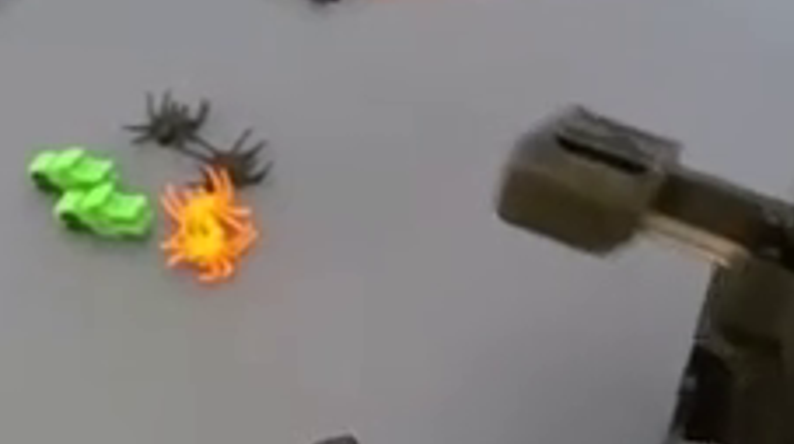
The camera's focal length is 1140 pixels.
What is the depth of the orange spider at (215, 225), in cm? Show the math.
Actual size ≈ 3.2 cm
Opposite edges: (166, 248), (248, 210)
Size in the image = √((248 - 166)² + (248 - 210)²) = 90 px
Distance from the camera = focal length · actual size / size in the image = 1140 · 3.2 / 90 = 40.5 cm
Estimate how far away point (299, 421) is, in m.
0.343
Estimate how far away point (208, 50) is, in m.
0.472
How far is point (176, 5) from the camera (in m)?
0.495
